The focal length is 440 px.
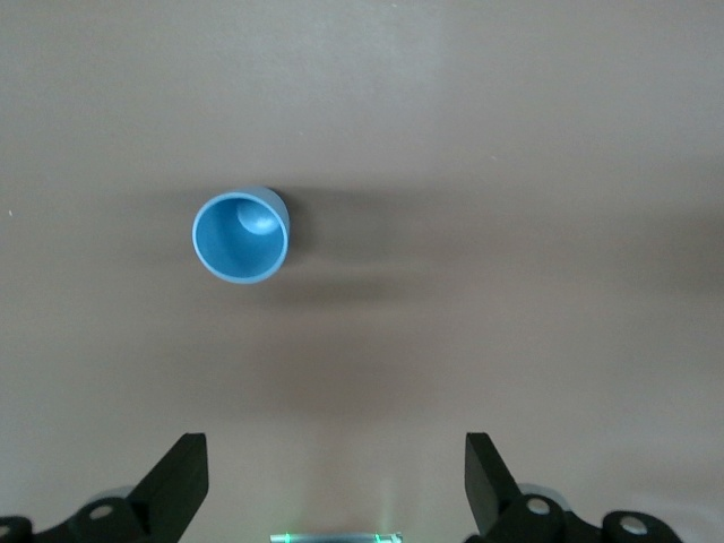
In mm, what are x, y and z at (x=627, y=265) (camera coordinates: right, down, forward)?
(312, -13, 520)

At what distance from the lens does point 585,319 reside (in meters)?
0.546

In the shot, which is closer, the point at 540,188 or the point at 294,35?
the point at 294,35

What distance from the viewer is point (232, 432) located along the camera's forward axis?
0.581 m

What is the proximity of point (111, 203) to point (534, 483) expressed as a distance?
0.676 meters

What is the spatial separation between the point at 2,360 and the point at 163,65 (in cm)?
40.0

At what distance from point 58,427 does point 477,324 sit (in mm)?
552

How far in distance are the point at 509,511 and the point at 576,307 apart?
0.490m

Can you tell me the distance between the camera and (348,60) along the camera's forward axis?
0.416 metres

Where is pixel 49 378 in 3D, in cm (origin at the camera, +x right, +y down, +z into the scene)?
(-38.7, 12.5, 53.2)

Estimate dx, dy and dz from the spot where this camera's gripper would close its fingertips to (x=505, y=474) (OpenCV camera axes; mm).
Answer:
(49, -8, -44)

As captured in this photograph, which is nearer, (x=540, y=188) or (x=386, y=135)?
(x=386, y=135)

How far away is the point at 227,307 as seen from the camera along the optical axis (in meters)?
0.510

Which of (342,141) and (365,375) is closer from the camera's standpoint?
(342,141)

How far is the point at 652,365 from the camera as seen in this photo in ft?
1.904

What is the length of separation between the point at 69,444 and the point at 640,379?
767 millimetres

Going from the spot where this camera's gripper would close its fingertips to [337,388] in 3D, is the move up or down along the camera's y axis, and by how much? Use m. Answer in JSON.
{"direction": "down", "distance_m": 0.082}

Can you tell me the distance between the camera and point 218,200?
0.388 metres

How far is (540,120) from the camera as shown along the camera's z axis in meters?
0.449

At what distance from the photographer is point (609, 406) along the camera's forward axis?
603 mm

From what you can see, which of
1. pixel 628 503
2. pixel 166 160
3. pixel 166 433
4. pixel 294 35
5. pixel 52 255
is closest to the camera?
pixel 294 35

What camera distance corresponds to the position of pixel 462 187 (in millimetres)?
471

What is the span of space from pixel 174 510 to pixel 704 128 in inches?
22.82

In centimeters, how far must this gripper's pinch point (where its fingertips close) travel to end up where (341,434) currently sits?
45.6

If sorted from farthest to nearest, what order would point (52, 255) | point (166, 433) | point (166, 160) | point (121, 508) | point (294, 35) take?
point (166, 433) → point (52, 255) → point (166, 160) → point (294, 35) → point (121, 508)

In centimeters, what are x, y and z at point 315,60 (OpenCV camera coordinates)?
(-4.8, -20.5, 41.5)

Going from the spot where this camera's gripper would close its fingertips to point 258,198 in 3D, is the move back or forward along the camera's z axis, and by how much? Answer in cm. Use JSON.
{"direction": "forward", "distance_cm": 21.1}
